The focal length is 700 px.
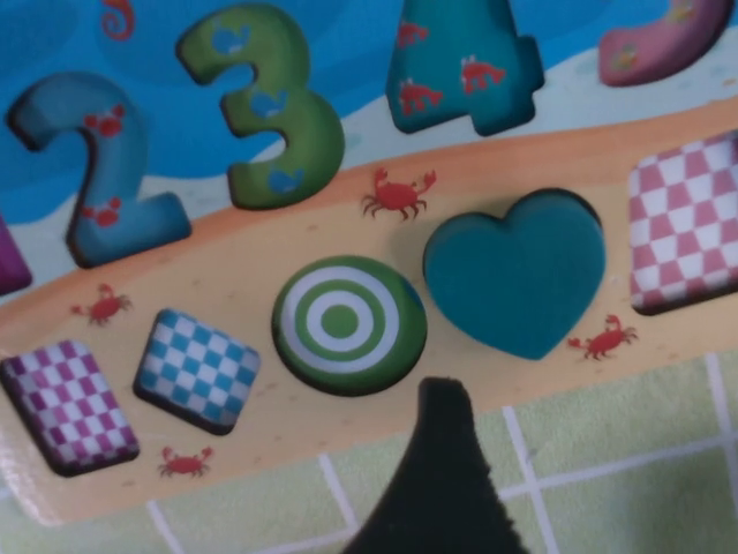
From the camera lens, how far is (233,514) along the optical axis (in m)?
0.192

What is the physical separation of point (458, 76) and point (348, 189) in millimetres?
31

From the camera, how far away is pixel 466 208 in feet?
0.476

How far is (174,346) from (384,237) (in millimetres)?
57

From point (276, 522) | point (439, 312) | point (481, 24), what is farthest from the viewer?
point (276, 522)

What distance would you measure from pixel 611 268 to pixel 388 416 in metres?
0.062

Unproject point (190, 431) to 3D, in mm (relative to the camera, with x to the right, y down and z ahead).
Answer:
(-44, 36, 173)

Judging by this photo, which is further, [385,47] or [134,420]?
[134,420]

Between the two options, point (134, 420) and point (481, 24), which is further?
point (134, 420)

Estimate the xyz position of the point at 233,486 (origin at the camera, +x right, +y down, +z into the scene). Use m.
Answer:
(-0.036, 0.054, 0.188)

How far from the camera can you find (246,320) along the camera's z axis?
0.519ft

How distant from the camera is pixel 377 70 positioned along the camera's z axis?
0.448 ft

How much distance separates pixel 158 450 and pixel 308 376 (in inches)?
1.80

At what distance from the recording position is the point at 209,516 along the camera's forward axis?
0.634 feet

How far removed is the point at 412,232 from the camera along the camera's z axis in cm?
14.7

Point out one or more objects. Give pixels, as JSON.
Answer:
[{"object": "green ring disc", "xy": [345, 324]}]

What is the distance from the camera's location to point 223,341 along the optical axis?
16.2 centimetres

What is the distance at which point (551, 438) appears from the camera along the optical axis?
176mm
